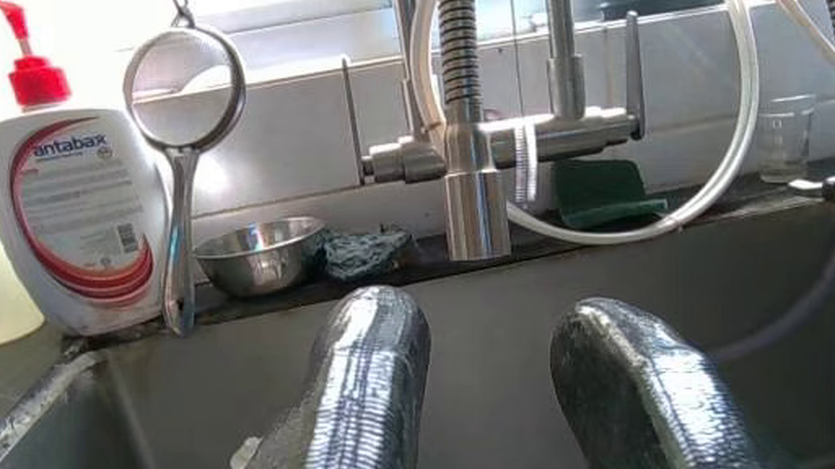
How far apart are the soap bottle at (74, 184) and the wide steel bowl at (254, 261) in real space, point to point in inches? 4.4 inches
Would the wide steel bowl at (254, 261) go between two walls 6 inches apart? yes
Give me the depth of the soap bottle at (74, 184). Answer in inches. 15.0 inches
